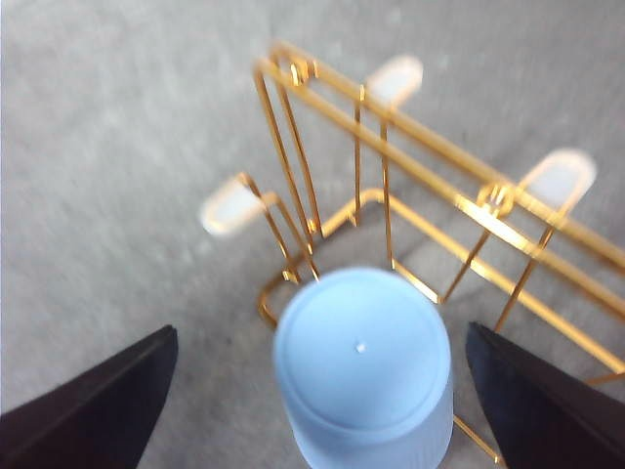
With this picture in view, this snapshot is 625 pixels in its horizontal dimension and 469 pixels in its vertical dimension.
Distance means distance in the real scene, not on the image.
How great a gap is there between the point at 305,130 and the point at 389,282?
257 millimetres

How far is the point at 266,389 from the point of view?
0.283m

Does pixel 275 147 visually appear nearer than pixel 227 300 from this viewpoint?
No

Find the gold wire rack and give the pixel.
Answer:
[421, 126]

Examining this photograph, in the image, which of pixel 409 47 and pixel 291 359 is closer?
pixel 291 359

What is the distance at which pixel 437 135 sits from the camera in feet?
1.165

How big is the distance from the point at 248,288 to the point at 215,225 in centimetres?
15.1

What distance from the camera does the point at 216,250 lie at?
338 mm

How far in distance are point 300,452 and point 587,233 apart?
23.5 centimetres

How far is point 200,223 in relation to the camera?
0.351 m

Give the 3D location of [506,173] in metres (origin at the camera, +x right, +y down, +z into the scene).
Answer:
(0.138, -0.044, 0.329)

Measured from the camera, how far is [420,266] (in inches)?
12.03

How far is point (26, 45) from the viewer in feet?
1.663

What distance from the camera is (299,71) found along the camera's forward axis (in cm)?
16.9

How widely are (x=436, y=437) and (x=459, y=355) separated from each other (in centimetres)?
13.8

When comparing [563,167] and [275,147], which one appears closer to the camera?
[563,167]

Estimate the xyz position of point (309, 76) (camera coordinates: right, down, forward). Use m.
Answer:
(-0.004, -0.060, 0.169)

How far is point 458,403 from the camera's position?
261 mm
